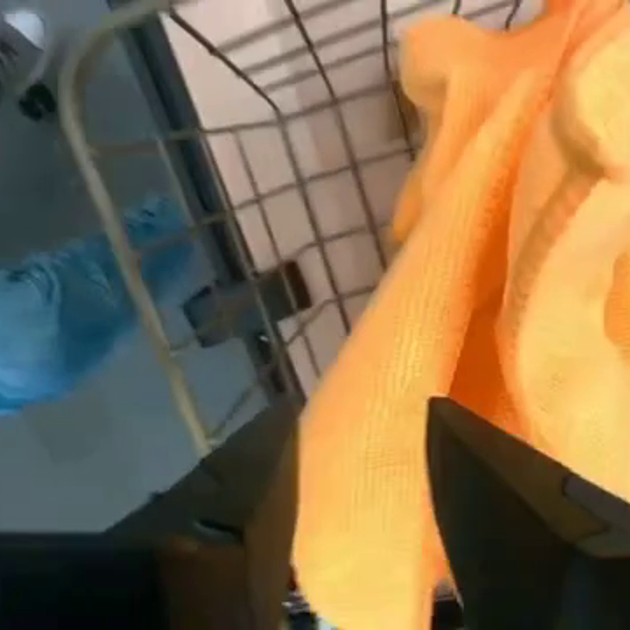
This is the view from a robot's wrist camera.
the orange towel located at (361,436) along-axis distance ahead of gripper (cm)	3.0
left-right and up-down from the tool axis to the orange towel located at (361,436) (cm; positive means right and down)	(0.2, 2.4)
